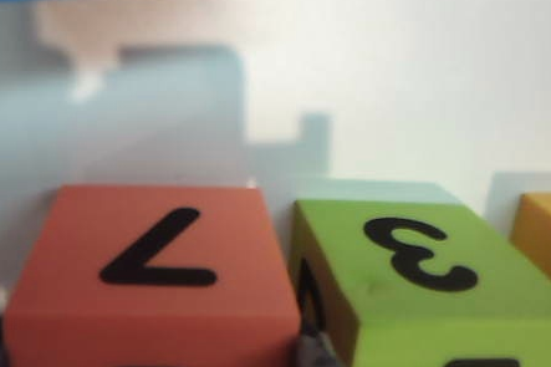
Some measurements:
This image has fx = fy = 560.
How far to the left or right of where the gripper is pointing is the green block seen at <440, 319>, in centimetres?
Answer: 5.5 cm to the right.
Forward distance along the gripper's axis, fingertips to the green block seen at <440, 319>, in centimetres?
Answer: Roughly 1.3 cm ahead of the tips.
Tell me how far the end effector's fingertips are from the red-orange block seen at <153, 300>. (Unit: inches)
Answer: Estimated at 0.3 in.
